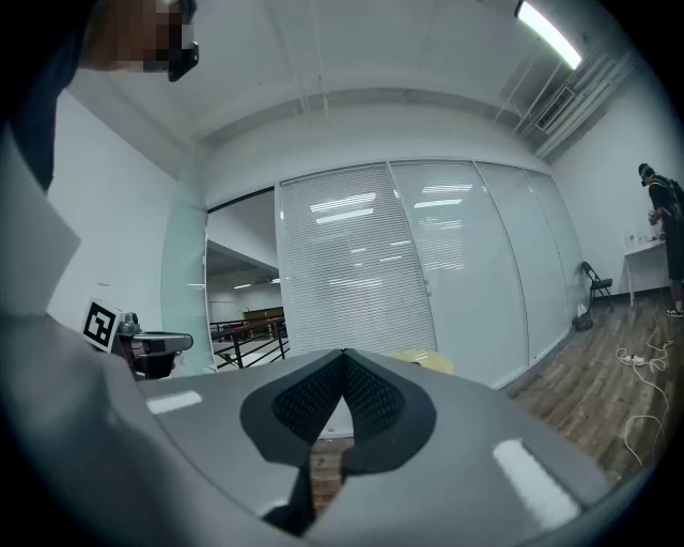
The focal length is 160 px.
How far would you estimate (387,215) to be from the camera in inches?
51.68

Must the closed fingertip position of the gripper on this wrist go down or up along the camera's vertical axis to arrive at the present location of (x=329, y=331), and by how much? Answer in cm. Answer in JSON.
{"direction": "down", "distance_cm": 42.8}

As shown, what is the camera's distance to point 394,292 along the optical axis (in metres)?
1.226

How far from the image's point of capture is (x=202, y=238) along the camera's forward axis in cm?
139.6

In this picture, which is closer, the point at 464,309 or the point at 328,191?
the point at 464,309

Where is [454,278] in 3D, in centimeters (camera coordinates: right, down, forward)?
(91.3, 6.4, 117.9)

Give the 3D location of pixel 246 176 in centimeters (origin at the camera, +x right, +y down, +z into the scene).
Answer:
(-105.8, -102.0, 145.4)

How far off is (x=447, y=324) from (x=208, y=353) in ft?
7.195

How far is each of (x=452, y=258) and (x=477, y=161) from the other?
1.250m

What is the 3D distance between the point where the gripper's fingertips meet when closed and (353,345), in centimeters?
121.2

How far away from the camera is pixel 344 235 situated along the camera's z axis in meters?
1.319

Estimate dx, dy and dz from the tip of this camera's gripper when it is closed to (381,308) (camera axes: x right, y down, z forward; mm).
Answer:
(296, 240, 1113)

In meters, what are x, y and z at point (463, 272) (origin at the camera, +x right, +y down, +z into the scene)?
(1.002, 0.020, 1.177)

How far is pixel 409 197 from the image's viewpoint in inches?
51.77

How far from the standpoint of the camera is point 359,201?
1.351 m

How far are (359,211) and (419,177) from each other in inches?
27.23

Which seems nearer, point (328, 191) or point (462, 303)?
point (462, 303)

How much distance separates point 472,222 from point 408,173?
0.758 metres

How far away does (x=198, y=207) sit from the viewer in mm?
1344

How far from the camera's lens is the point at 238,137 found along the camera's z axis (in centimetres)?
158.0

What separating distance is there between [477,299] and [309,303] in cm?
141.0

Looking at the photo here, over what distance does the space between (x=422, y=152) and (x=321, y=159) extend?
3.448 ft

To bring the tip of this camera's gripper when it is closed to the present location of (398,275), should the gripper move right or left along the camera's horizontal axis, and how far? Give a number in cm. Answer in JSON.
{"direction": "right", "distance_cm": 43.6}

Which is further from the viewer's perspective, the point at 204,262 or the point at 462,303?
the point at 204,262

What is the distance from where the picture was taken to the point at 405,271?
1237mm
